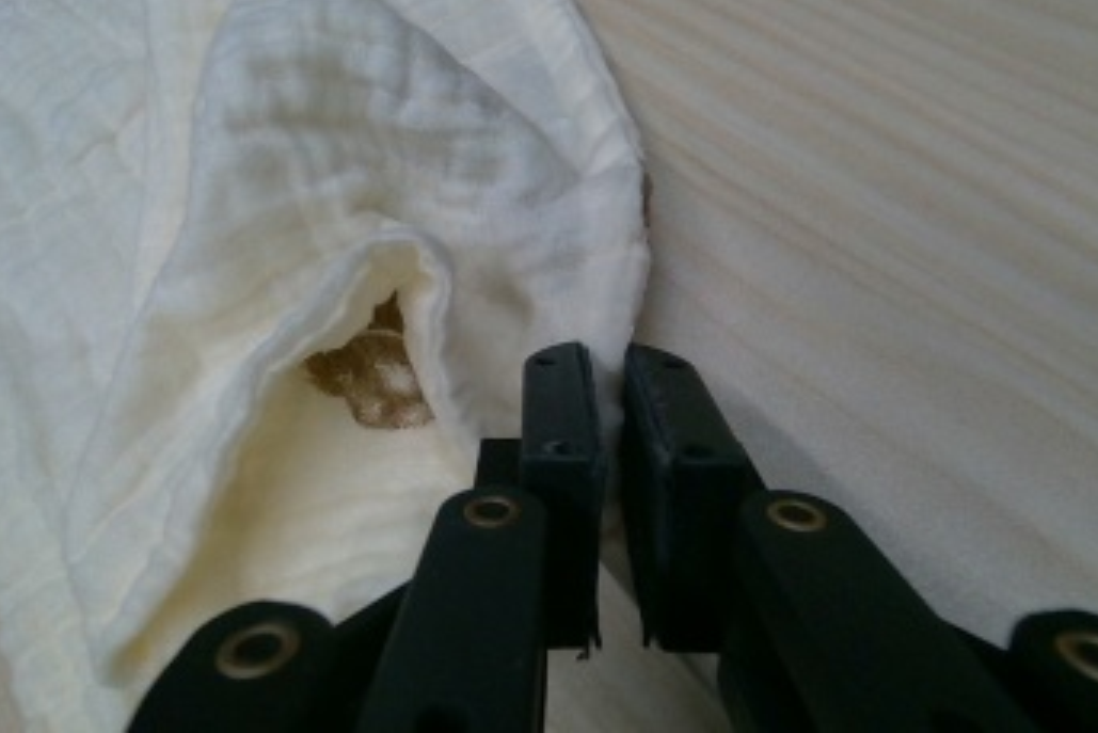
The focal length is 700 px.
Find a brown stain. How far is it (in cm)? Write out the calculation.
Position in the image: (372, 369)
Edge pixels: (319, 389), (408, 361)
Size in pixels = sqrt((408 - 319)^2 + (389 - 361)^2) = 93 px
Real size ≈ 1.5 cm
Depth = focal length * real size / size in pixels = 700 * 1.5 / 93 = 11.3 cm
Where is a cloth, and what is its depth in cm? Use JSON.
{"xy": [97, 206], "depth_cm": 16.2}
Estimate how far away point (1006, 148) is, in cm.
12.4
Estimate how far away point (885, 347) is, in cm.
11.4
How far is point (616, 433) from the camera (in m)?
0.095
